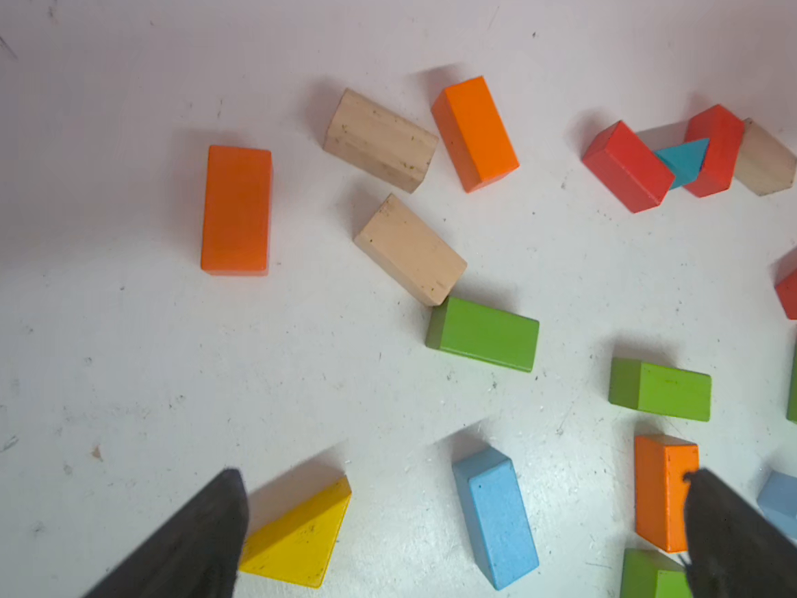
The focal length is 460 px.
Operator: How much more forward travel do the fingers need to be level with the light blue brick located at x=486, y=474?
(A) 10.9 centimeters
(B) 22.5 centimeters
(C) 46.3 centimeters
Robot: A
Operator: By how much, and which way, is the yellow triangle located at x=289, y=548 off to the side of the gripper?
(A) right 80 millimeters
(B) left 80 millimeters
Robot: B
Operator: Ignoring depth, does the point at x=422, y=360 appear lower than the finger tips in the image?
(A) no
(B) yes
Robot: A
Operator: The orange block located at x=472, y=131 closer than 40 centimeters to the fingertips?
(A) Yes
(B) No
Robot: A
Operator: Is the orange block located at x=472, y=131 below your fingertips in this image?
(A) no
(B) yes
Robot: A
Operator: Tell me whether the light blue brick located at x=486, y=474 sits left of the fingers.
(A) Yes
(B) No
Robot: B
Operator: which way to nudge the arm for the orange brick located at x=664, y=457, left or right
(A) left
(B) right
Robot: B
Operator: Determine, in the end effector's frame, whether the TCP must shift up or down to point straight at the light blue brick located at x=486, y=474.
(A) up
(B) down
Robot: B
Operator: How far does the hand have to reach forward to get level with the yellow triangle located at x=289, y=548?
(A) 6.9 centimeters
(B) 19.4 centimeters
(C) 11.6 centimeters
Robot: A
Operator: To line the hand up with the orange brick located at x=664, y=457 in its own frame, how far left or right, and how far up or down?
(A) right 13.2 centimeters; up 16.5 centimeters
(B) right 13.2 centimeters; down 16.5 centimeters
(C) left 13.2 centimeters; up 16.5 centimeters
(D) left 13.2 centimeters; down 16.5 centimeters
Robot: B
